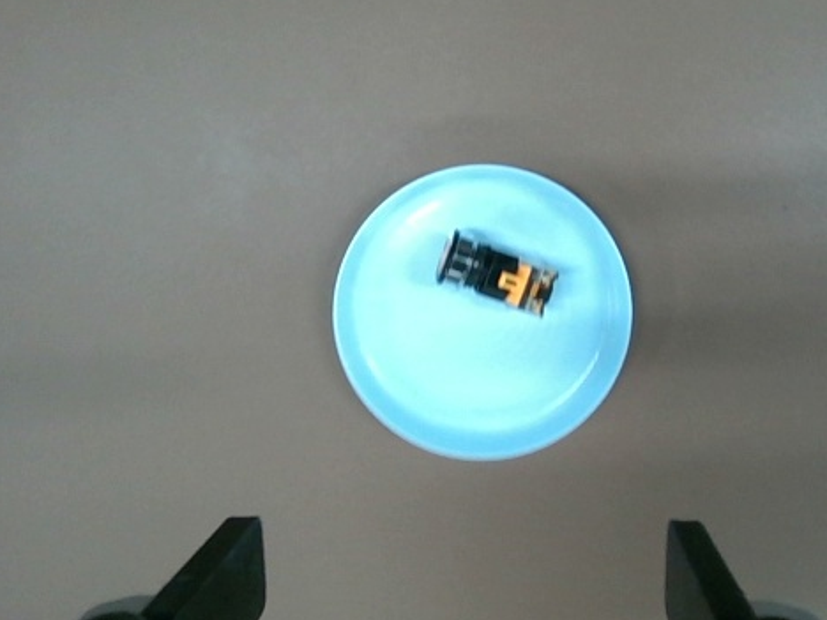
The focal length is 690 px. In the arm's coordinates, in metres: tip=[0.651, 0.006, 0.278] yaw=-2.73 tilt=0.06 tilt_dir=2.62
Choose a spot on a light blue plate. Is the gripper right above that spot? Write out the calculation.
Light blue plate: at (476, 378)
Going straight down, the gripper lands at: (477, 339)
Error right in the picture ≈ -0.002 m
Error up in the picture ≈ -0.027 m
Picture right, in the arm's axes = (cos(yaw), sin(yaw)) = (cos(-2.73), sin(-2.73)) = (-0.916, -0.400)
Picture up, in the arm's axes = (-sin(yaw), cos(yaw)) = (0.400, -0.916)
Move = error right × picture right + error up × picture up = -0.002 × (-0.916, -0.400) + (-0.027) × (0.400, -0.916) = (-0.009, 0.026) m
Goal = tip + move = (0.651, 0.006) + (-0.009, 0.026) = (0.642, 0.032) m
Length of the move = √((-0.009)² + 0.026²) = 0.028 m
Lined up (within 0.02 m)? 0.028 ≥ 0.02, so no
